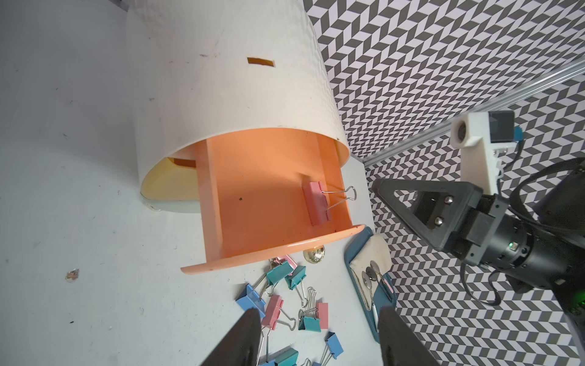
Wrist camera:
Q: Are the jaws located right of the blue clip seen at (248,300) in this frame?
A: yep
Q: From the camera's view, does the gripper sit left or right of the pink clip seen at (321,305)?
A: left
